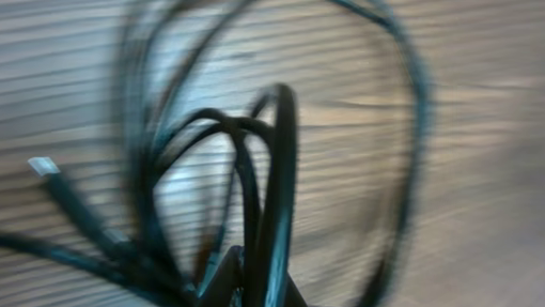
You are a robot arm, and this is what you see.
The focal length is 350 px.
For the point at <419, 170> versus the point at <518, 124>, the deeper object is the point at <518, 124>.
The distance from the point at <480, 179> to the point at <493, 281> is 3.1 in.
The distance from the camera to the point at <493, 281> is 10.7 in.
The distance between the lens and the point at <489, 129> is 11.0 in.
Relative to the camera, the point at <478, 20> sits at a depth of 10.9 in.
